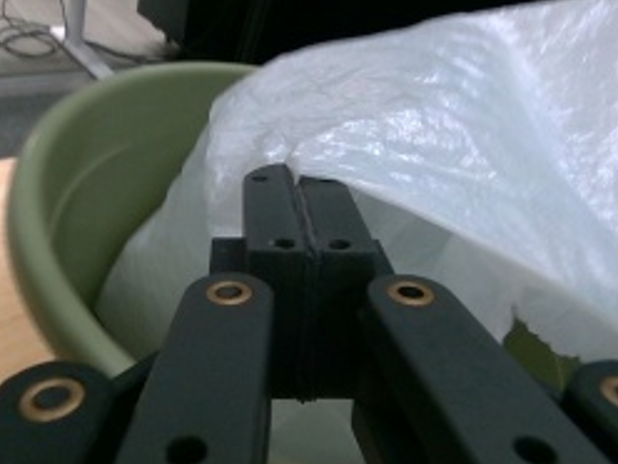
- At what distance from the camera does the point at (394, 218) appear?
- Depth: 0.133 m.
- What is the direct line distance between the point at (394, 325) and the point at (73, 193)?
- It's about 0.163 m.
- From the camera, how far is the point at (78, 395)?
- Somewhere near 0.059 m.
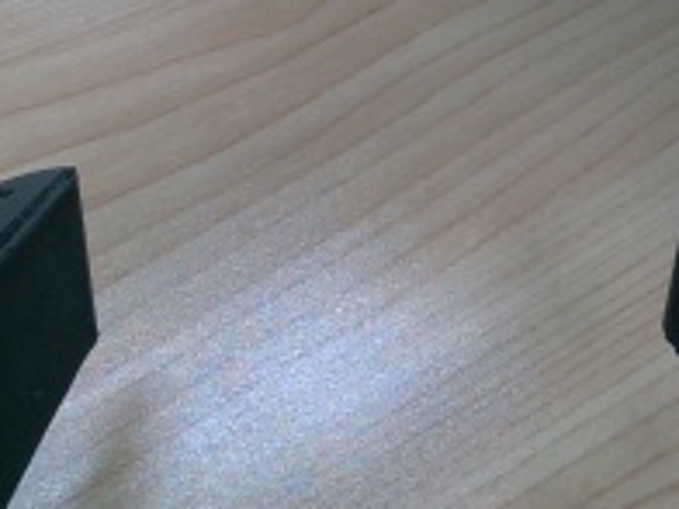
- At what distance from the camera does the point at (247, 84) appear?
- Depth: 0.158 m.
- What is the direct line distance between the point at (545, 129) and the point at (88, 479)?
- It's about 0.111 m.
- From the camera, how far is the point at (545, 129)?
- Somewhere near 0.159 m.
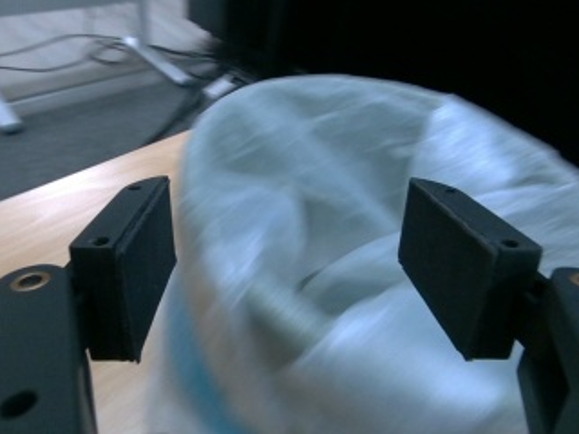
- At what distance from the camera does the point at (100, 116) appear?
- Depth: 1.525 m.
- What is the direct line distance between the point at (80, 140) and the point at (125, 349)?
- It's about 1.550 m.
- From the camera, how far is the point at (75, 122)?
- Somewhere near 1.468 m.
